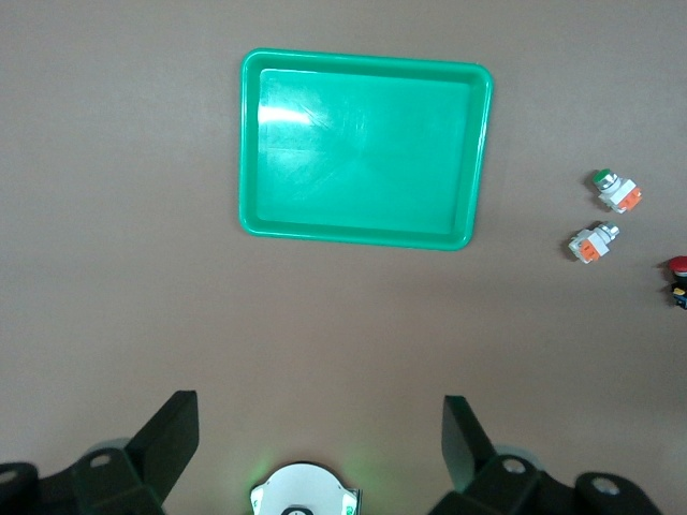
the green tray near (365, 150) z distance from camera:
59.8 cm
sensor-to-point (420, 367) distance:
68.2 cm
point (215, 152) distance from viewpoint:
60.2 cm
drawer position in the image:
Drawer not visible
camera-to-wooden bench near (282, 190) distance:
Not visible
